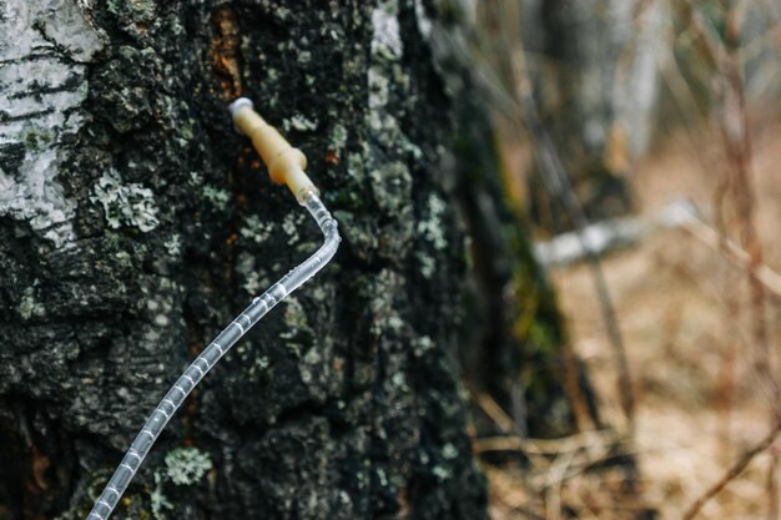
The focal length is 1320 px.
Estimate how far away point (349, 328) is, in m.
0.665
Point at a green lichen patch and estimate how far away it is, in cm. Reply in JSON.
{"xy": [125, 203], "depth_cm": 60.2}
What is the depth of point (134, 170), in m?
0.603
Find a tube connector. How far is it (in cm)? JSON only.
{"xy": [272, 149], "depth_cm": 60.5}
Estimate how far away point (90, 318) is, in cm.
60.3
